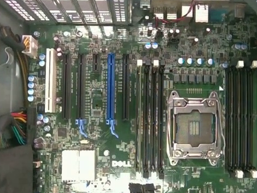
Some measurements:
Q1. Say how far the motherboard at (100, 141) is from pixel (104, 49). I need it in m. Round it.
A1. 0.13

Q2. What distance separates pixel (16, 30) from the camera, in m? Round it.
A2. 0.29

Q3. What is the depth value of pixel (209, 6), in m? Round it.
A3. 0.29

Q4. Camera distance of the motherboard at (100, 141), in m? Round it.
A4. 0.30

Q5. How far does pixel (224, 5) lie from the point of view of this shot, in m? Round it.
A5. 0.29

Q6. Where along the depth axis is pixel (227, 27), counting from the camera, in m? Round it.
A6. 0.31

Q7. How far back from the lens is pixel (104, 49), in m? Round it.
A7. 0.30

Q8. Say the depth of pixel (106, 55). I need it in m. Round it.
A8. 0.31

